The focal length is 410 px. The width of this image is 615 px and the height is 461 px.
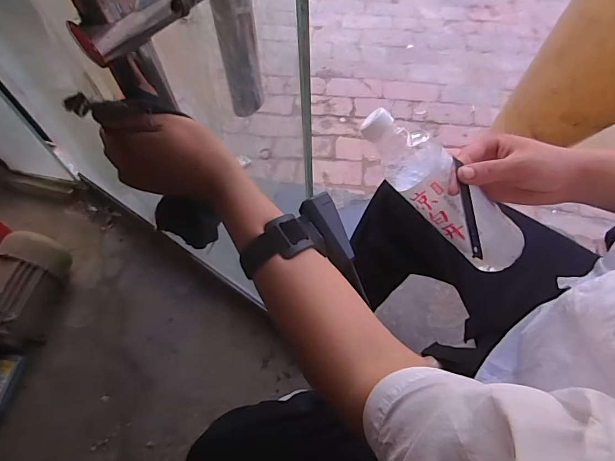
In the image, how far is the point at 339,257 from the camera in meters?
0.361

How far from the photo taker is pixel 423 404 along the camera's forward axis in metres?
0.224

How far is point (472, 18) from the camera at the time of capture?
6.730ft

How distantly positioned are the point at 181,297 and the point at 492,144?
0.949 meters

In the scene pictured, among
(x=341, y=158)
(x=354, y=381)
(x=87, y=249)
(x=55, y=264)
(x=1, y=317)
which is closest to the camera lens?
(x=354, y=381)

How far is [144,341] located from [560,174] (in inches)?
40.72

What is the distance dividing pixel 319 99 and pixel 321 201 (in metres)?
1.506

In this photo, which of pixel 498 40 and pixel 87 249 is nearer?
pixel 87 249

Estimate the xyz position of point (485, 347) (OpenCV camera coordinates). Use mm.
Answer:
(218, 144, 499)

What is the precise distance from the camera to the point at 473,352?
0.514 m

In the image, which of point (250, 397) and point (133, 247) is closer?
point (250, 397)

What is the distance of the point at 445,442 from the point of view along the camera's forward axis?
0.645 feet

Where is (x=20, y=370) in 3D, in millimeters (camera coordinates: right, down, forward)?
(-728, 354, 1023)

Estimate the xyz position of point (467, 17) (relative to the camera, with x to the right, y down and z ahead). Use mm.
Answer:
(811, -1083, 2060)

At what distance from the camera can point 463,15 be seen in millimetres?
2080

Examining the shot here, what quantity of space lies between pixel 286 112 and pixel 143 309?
3.390ft

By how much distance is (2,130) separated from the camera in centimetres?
115.6

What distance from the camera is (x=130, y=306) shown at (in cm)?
112.9

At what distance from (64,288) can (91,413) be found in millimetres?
359

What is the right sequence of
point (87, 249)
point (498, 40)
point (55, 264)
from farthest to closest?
1. point (498, 40)
2. point (87, 249)
3. point (55, 264)

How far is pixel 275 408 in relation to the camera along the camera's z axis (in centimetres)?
52.6

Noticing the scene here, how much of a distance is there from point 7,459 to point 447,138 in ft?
5.507

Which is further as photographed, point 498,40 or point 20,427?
point 498,40
